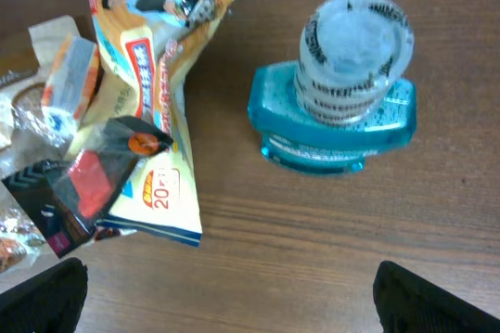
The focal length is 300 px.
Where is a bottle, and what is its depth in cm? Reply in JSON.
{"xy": [331, 104], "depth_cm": 9.4}
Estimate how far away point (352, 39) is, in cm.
8.5
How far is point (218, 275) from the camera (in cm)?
25.6
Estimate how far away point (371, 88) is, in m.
0.083
